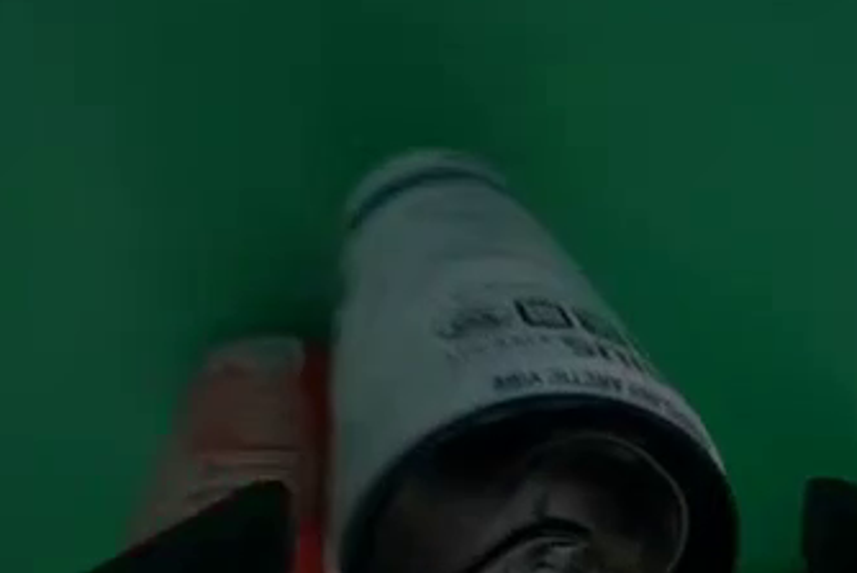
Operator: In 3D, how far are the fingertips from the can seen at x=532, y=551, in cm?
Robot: 0.6
